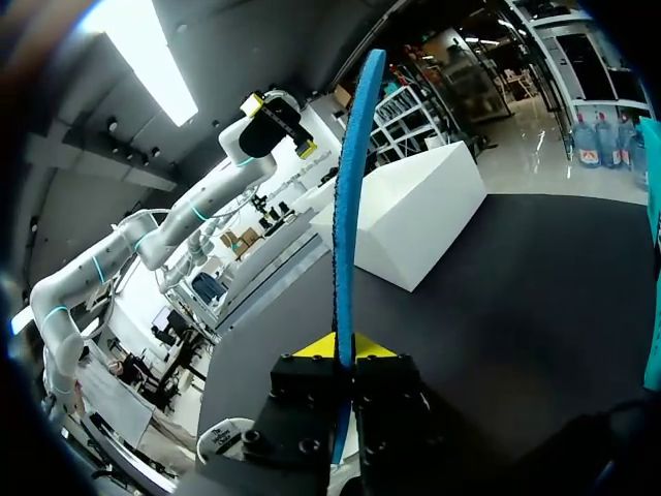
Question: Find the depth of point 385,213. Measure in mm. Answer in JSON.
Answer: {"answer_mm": 307}

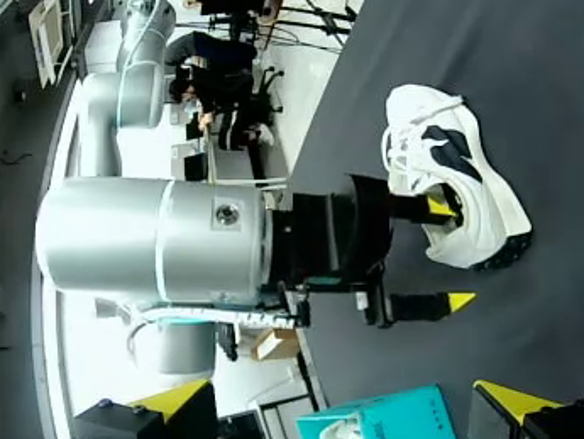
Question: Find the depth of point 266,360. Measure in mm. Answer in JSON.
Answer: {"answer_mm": 3198}

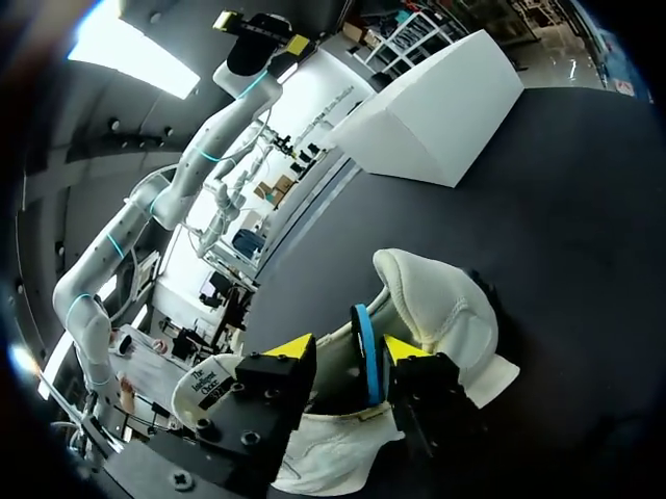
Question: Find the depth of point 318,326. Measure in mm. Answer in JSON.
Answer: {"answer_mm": 339}

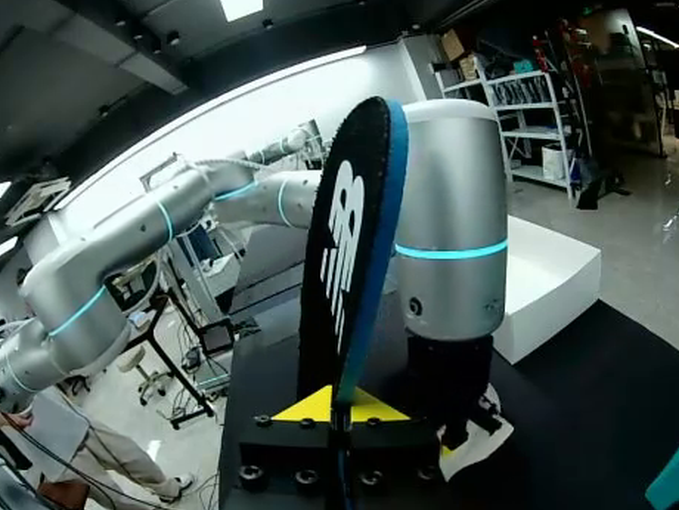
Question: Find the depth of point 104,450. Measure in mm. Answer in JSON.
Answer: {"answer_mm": 860}

